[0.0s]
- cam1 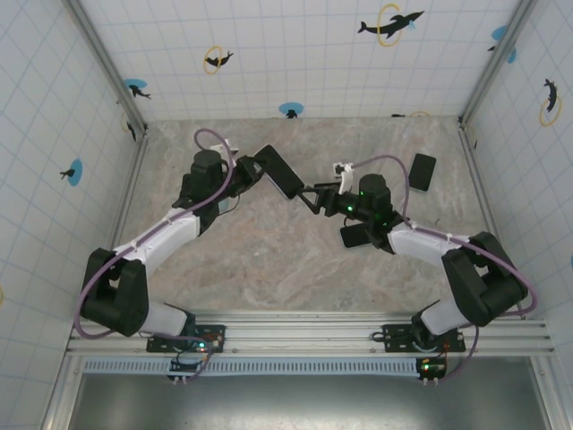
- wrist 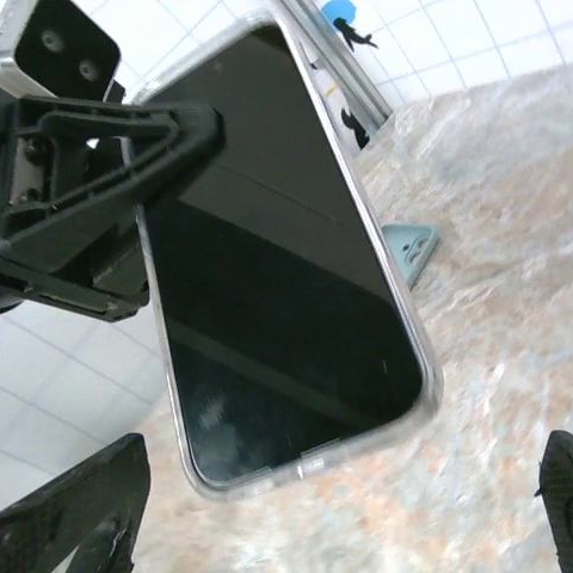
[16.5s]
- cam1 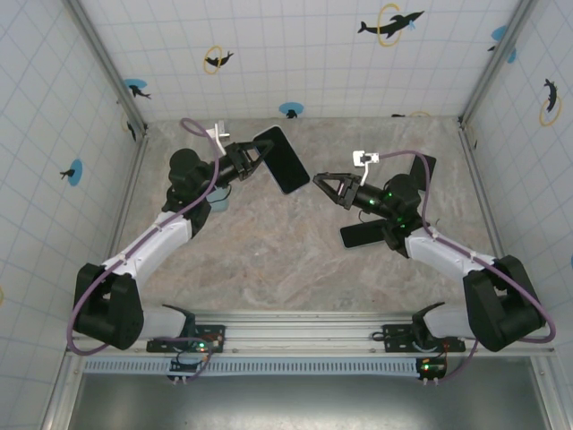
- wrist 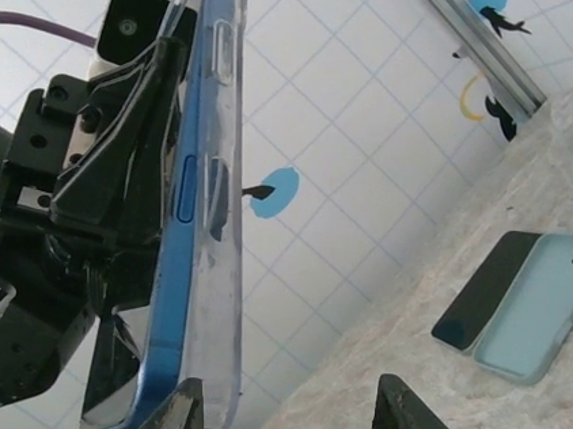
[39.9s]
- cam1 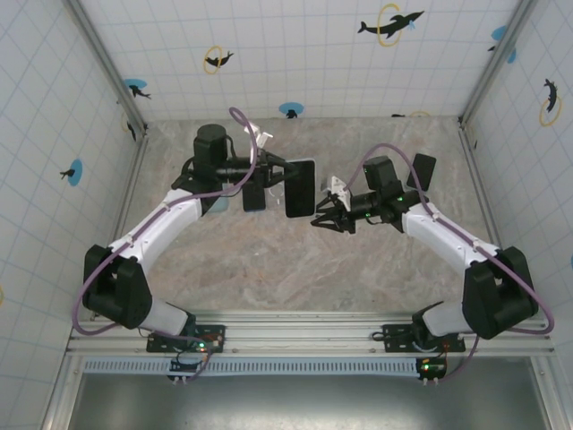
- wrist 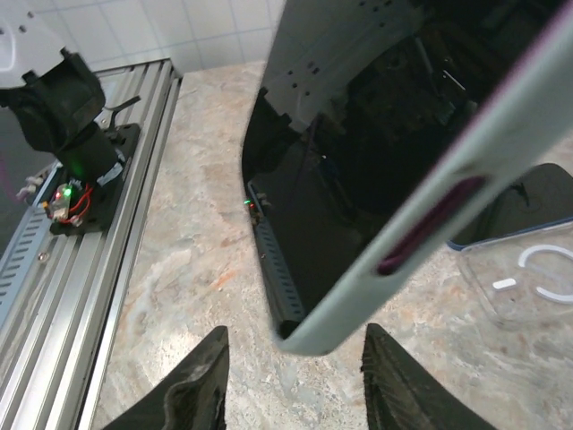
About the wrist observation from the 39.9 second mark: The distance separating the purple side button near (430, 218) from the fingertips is 6.3 cm.
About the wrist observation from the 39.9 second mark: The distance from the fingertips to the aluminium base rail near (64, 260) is 37.5 cm.
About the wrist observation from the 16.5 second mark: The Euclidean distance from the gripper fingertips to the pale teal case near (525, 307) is 44.9 cm.
